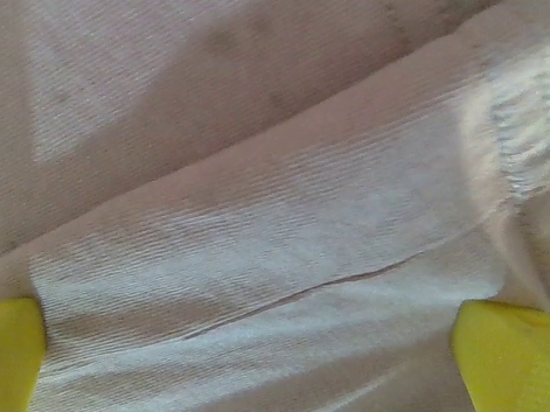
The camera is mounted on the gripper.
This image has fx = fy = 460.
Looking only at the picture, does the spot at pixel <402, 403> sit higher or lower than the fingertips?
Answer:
lower
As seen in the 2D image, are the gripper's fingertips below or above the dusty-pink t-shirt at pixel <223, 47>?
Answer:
below
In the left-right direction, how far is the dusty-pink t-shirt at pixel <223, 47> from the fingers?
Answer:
0.5 cm left
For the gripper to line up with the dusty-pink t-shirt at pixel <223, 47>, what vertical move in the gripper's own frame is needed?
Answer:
5.4 cm up
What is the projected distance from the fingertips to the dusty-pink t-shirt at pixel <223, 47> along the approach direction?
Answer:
approximately 0.7 cm
